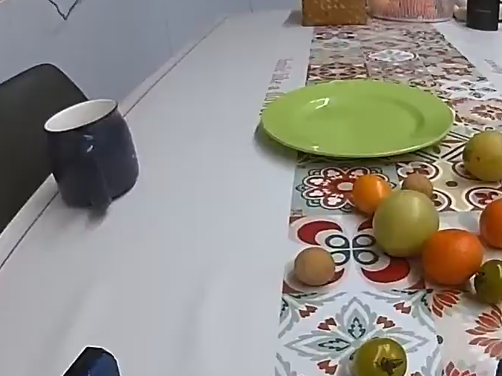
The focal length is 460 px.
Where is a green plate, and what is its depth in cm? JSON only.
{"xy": [339, 118], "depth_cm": 53.5}
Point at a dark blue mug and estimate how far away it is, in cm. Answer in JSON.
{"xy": [91, 151], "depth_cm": 36.7}
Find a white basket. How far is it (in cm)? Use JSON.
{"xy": [388, 1], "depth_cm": 104.7}
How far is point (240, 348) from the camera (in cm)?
27.3
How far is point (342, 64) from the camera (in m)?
0.740
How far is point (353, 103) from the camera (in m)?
0.567
